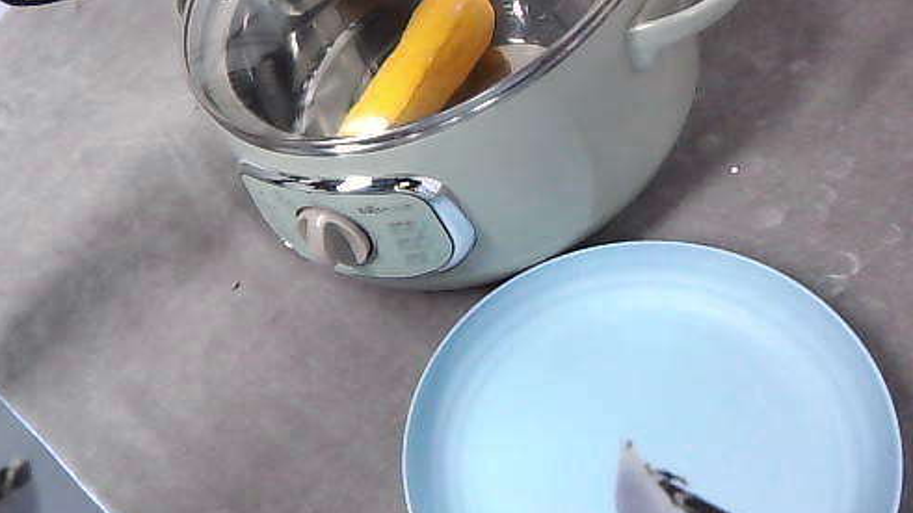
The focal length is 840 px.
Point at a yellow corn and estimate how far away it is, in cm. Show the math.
Position in the image: (450, 28)
Edges: (394, 49), (452, 93)
Apparent size = sqrt((452 - 394)^2 + (93 - 49)^2) = 73 px
Physical size ≈ 3.9 cm
Depth = focal length * physical size / apparent size = 840 * 3.9 / 73 = 44.9 cm
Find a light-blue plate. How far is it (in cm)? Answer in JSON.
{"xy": [685, 352], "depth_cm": 38.8}
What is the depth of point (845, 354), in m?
0.348
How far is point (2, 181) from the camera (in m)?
0.694
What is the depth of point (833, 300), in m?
0.377
